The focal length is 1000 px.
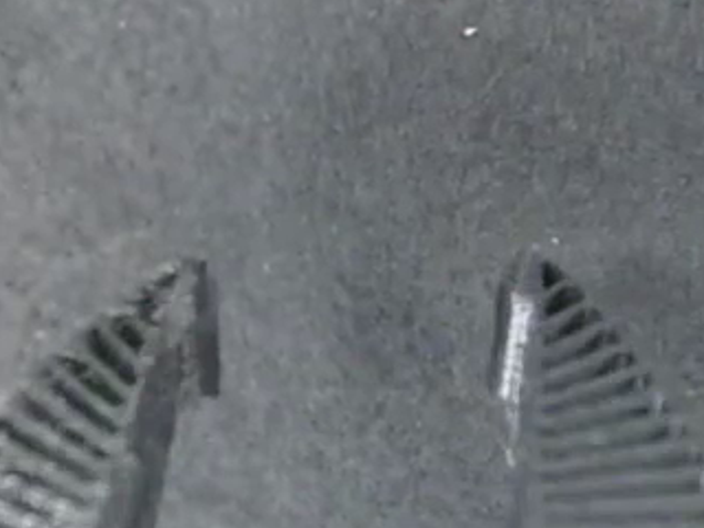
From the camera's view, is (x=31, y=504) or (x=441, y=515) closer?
(x=31, y=504)

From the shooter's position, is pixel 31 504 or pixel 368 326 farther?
pixel 368 326

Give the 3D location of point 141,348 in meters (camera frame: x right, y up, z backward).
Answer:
(-0.023, -0.009, -0.110)

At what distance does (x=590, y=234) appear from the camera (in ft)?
0.48

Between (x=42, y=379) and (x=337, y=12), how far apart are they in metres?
0.07

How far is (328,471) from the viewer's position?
0.16 metres

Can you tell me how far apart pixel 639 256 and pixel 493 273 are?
2.1 cm

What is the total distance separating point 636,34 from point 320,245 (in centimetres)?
5.4

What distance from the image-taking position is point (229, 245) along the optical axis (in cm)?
15.0

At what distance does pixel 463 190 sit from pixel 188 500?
0.06 meters

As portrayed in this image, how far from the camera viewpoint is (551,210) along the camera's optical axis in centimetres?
14.7

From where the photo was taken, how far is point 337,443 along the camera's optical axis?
0.16m

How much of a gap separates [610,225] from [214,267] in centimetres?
5.8

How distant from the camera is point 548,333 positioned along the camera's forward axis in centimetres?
11.3

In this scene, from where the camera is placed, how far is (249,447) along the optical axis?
15.7 centimetres

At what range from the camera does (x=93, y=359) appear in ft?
0.35

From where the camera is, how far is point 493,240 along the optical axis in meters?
0.15

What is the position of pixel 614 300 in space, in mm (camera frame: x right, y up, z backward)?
(38, -5, -150)

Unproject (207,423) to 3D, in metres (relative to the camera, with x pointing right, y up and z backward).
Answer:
(-0.022, -0.024, -0.156)

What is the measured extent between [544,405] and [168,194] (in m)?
0.07
